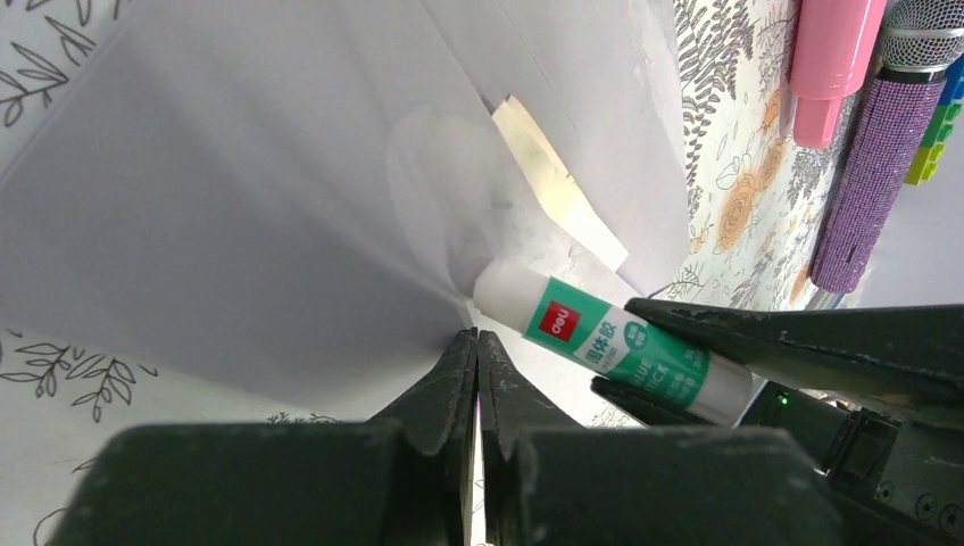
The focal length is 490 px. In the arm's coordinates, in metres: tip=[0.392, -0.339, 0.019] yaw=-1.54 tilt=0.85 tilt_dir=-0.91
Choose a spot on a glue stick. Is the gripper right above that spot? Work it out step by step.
Glue stick: at (580, 327)
Going straight down, the gripper lands at: (465, 332)
Gap right in the picture ~ 0.012 m
Gap up in the picture ~ 0.012 m
Picture right, in the arm's axes = (cos(yaw), sin(yaw)) = (cos(-1.54), sin(-1.54)) = (0.031, -1.000)
Picture up, in the arm's axes = (-sin(yaw), cos(yaw)) = (1.000, 0.031)
Move = gap right * picture right + gap up * picture up = 0.012 * (0.031, -1.000) + 0.012 * (1.000, 0.031) = (0.012, -0.012) m
New position = tip + move = (0.392, -0.339) + (0.012, -0.012) = (0.404, -0.351) m
Length of the move = sqrt(0.012**2 + (-0.012)**2) = 0.017 m
Lined up (within 0.02 m)? 0.017 < 0.02, so yes
